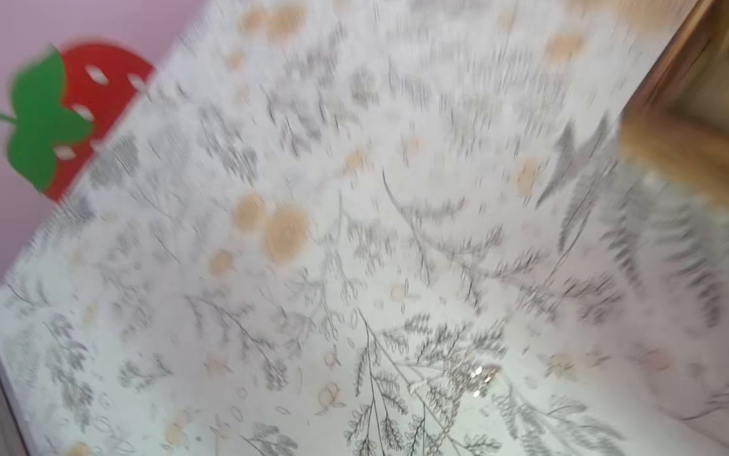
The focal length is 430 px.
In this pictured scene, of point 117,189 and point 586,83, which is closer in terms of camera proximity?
point 586,83

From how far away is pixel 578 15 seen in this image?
259 mm

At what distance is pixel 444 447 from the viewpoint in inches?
8.43

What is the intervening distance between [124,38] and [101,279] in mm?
241

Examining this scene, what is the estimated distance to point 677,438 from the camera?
16.9 centimetres

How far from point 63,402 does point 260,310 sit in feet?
0.590

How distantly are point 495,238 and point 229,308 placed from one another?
18.6cm

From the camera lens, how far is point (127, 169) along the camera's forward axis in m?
0.418

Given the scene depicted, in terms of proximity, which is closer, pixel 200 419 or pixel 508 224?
pixel 508 224

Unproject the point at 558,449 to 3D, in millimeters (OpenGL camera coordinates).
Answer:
(91, -96, -189)

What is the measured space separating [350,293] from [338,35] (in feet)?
0.645

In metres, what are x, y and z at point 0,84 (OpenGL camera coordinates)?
(-0.320, 0.118, -0.441)

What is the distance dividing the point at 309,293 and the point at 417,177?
97 millimetres

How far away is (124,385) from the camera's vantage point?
1.090 ft

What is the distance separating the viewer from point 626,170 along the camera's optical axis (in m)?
0.216

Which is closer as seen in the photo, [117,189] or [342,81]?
[342,81]

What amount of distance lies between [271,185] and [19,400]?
260mm

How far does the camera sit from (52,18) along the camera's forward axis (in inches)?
17.42

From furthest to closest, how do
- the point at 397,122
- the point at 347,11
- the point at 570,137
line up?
1. the point at 347,11
2. the point at 397,122
3. the point at 570,137

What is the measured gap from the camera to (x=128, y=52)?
0.490m

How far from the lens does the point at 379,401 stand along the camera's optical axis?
23.9 centimetres

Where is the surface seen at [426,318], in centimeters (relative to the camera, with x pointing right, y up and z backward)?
(3.6, -4.7, -24.2)

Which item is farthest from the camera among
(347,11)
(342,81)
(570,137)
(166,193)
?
(166,193)
